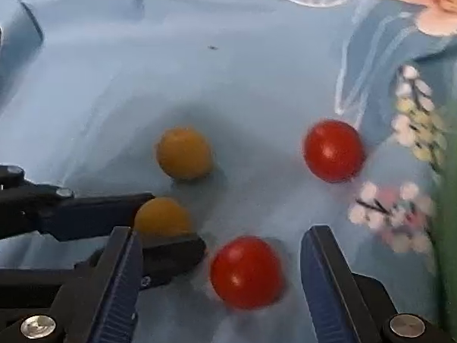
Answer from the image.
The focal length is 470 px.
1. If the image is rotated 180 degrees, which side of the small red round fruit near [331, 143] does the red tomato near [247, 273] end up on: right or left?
Right
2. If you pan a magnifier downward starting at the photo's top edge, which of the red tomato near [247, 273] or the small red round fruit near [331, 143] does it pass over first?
The small red round fruit
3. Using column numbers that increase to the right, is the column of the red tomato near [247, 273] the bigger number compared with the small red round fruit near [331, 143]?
No
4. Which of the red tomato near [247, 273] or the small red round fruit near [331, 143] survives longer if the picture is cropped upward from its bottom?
The small red round fruit
